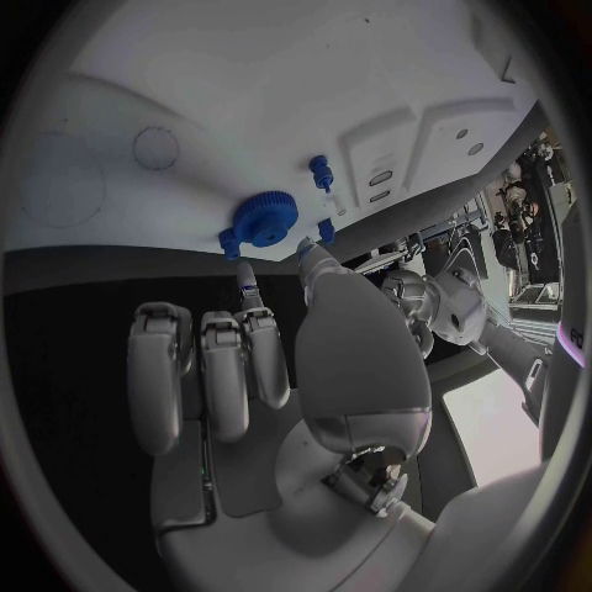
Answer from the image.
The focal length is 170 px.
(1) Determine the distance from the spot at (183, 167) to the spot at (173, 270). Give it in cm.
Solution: ~15.3 centimetres
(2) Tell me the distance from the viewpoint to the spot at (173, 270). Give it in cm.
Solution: ~18.5 centimetres
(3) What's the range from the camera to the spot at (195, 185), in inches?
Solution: ~3.4 inches
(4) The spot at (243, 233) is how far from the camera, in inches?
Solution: ~5.5 inches
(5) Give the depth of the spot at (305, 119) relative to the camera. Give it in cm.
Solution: ~6.9 centimetres
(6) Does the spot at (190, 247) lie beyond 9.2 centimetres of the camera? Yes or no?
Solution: Yes
